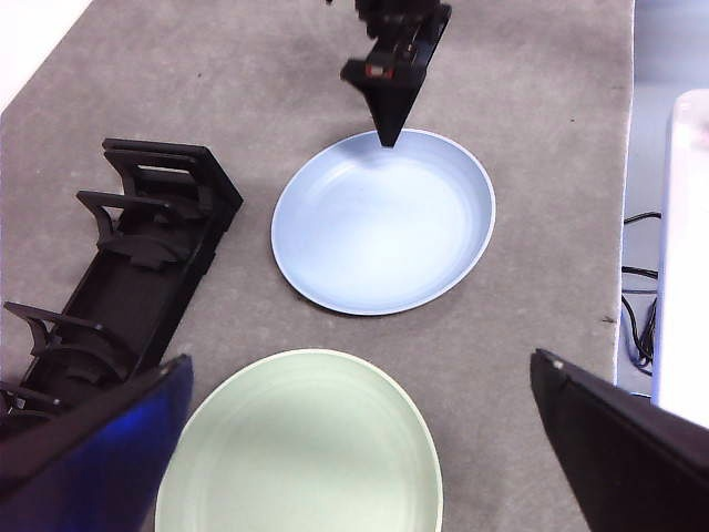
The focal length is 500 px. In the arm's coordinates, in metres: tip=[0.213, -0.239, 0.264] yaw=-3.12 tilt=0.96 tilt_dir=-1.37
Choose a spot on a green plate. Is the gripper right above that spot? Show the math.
Green plate: pixel (298, 442)
Spot straight below the gripper: (459, 509)
Offset right in the picture ~ -0.112 m
Offset up in the picture ~ 0.047 m
Picture right, in the arm's axes = (cos(yaw), sin(yaw)) = (cos(-3.12), sin(-3.12)) = (-1.000, -0.022)
Picture up, in the arm's axes = (-sin(yaw), cos(yaw)) = (0.022, -1.000)
Move = offset right * picture right + offset up * picture up = -0.112 * (-1.000, -0.022) + 0.047 * (0.022, -1.000) = (0.113, -0.045) m
Goal = tip + move = (0.213, -0.239) + (0.113, -0.045) = (0.326, -0.284) m
Length of the move = sqrt(0.113**2 + (-0.045)**2) = 0.122 m
Lined up (within 0.02 m)? 0.122 >= 0.02, so no
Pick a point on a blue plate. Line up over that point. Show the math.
Blue plate: pixel (381, 222)
Spot straight below the gripper: (459, 509)
Offset right in the picture ~ -0.043 m
Offset up in the picture ~ 0.241 m
Picture right, in the arm's axes = (cos(yaw), sin(yaw)) = (cos(-3.12), sin(-3.12)) = (-1.000, -0.022)
Picture up, in the arm's axes = (-sin(yaw), cos(yaw)) = (0.022, -1.000)
Move = offset right * picture right + offset up * picture up = -0.043 * (-1.000, -0.022) + 0.241 * (0.022, -1.000) = (0.048, -0.240) m
Goal = tip + move = (0.213, -0.239) + (0.048, -0.240) = (0.261, -0.479) m
Length of the move = sqrt(0.048**2 + (-0.240)**2) = 0.245 m
Already lined up (within 0.02 m)? 0.245 >= 0.02, so no
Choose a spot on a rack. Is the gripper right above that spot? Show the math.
Rack: pixel (111, 276)
Spot straight below the gripper: (459, 509)
Offset right in the picture ~ -0.311 m
Offset up in the picture ~ 0.215 m
Picture right, in the arm's axes = (cos(yaw), sin(yaw)) = (cos(-3.12), sin(-3.12)) = (-1.000, -0.022)
Picture up, in the arm's axes = (-sin(yaw), cos(yaw)) = (0.022, -1.000)
Move = offset right * picture right + offset up * picture up = -0.311 * (-1.000, -0.022) + 0.215 * (0.022, -1.000) = (0.316, -0.208) m
Goal = tip + move = (0.213, -0.239) + (0.316, -0.208) = (0.529, -0.447) m
Length of the move = sqrt(0.316**2 + (-0.208)**2) = 0.378 m
Lined up (within 0.02 m)? 0.378 >= 0.02, so no
